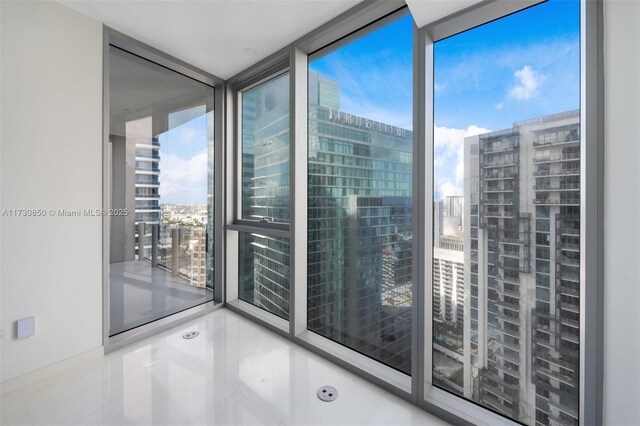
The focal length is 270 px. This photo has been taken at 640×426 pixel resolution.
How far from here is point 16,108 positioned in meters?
1.56

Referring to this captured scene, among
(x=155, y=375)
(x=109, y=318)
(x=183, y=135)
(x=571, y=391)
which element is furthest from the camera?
(x=183, y=135)

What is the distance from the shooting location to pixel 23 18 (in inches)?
62.2

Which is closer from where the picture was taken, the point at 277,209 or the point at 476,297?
the point at 476,297

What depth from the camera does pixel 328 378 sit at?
172 centimetres

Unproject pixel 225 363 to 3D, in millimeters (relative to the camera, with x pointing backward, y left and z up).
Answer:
(-1846, 656, -1044)

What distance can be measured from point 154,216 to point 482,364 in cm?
266

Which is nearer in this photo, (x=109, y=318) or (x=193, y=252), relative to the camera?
(x=109, y=318)

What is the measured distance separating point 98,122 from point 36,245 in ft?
2.96

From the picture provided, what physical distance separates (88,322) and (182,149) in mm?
1583

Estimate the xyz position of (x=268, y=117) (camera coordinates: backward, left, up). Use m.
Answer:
(-2.57, 0.50, 0.92)

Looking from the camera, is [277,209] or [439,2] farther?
[277,209]

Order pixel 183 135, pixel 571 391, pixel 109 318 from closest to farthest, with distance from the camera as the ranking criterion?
pixel 571 391, pixel 109 318, pixel 183 135

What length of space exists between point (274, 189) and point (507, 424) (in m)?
2.19

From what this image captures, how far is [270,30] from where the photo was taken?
77.9 inches

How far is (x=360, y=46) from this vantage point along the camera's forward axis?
194 centimetres

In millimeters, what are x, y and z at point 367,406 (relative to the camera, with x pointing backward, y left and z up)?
(-1483, -265, -1079)

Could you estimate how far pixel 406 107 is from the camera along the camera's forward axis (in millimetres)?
1686

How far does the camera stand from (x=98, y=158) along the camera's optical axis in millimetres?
1899

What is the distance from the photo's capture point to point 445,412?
4.54 ft

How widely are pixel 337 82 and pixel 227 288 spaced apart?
2.26m

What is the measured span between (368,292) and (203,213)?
187 centimetres

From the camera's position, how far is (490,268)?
1.37 metres
